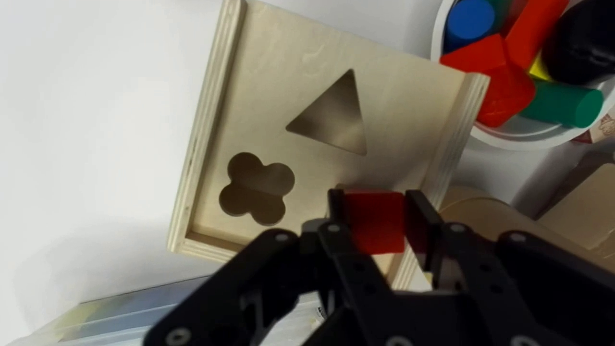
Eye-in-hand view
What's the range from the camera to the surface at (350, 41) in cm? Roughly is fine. 19 cm.
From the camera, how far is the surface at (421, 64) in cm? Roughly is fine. 19 cm.
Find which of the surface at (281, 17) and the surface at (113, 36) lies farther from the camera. The surface at (113, 36).
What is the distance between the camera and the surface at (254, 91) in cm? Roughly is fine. 19 cm.
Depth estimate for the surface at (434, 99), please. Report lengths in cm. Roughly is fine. 19 cm.
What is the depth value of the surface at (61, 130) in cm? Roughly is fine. 33 cm.
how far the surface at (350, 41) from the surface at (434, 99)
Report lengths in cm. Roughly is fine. 6 cm.
